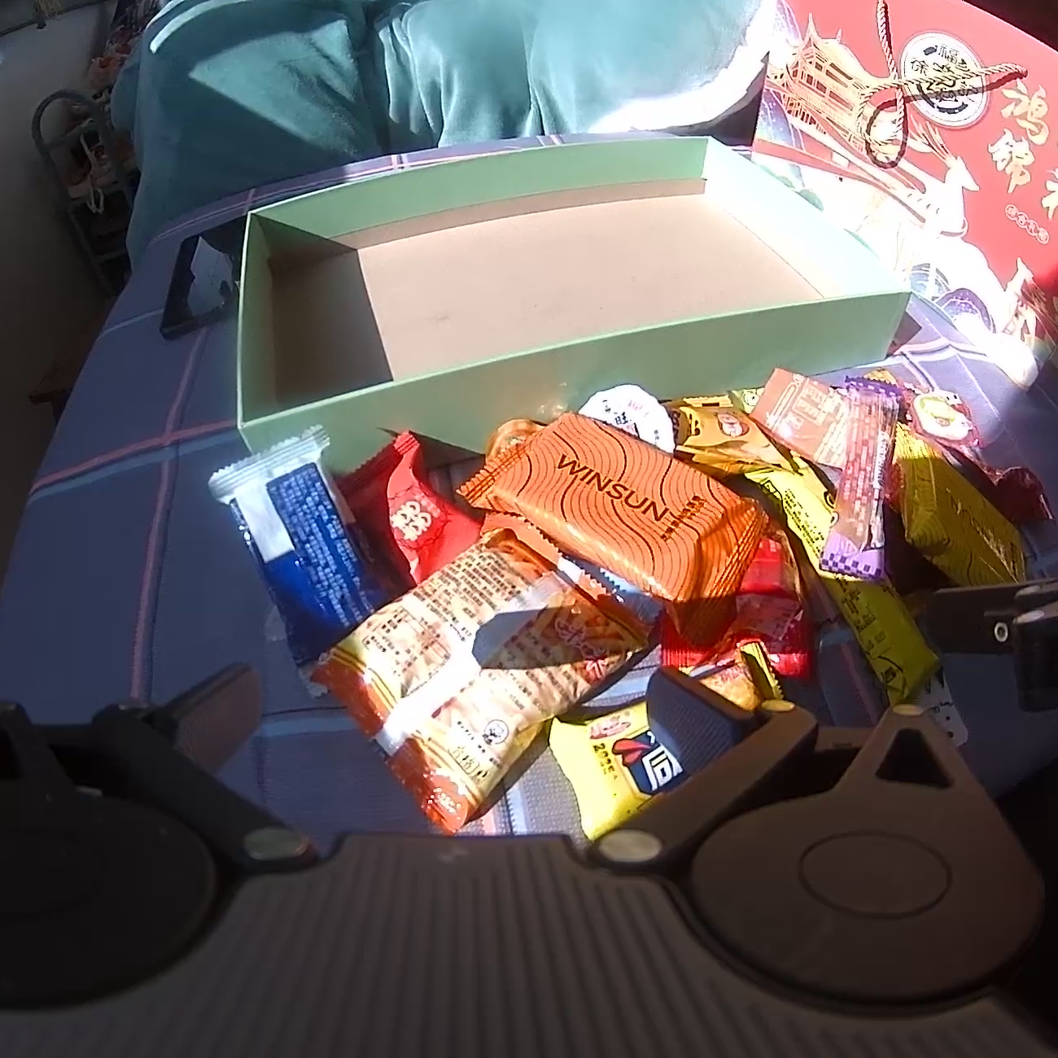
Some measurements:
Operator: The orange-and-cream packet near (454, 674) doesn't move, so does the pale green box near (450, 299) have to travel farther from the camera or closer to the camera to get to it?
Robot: closer
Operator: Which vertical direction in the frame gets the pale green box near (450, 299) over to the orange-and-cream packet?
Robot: down
